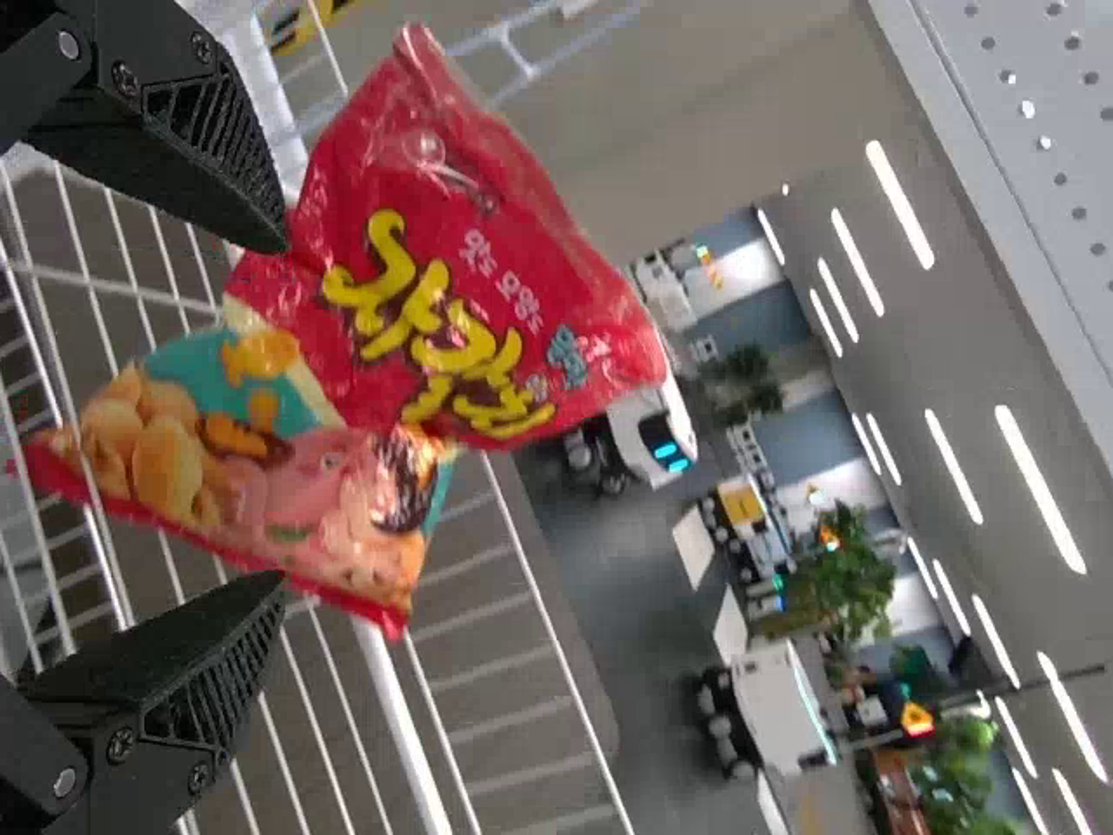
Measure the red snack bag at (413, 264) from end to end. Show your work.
Actual span ≈ 14.6 cm
Edge pixels: (316, 149), (556, 432)
Span in the image = √((556 − 316)² + (432 − 149)²) = 371 px
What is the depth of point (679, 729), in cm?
407.9
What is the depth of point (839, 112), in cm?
162.3
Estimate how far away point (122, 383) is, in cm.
26.0
